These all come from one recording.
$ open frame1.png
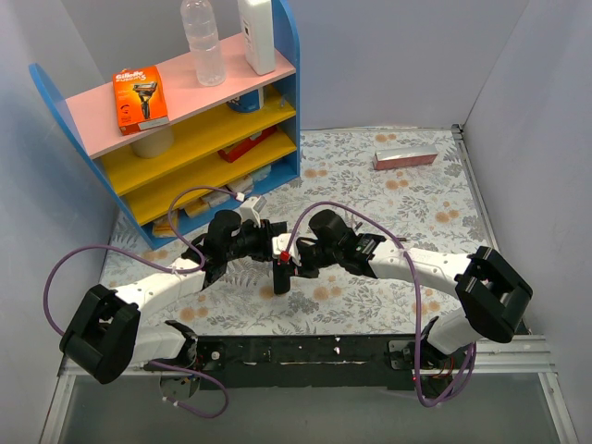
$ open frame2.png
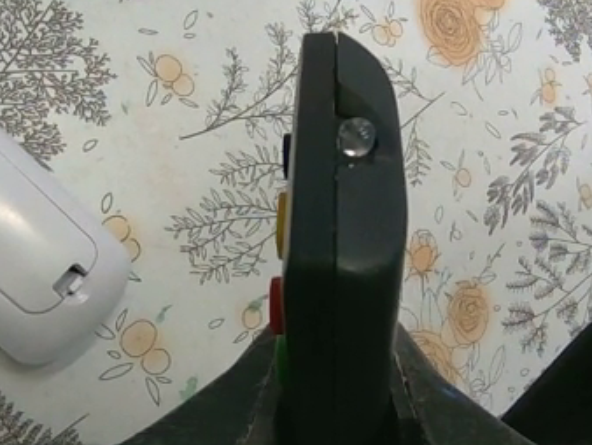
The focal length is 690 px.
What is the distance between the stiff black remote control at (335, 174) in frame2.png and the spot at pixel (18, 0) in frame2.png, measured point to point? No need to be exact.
18 cm
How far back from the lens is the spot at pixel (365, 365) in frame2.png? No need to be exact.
8 cm
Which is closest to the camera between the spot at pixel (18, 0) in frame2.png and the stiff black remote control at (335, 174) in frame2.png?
the stiff black remote control at (335, 174) in frame2.png
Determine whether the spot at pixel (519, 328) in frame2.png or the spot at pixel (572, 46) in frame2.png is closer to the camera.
the spot at pixel (519, 328) in frame2.png
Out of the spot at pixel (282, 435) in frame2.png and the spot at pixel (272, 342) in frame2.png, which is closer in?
the spot at pixel (282, 435) in frame2.png
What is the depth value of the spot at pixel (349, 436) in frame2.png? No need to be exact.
9 cm
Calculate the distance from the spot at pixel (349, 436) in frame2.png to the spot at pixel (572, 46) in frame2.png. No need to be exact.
36 cm
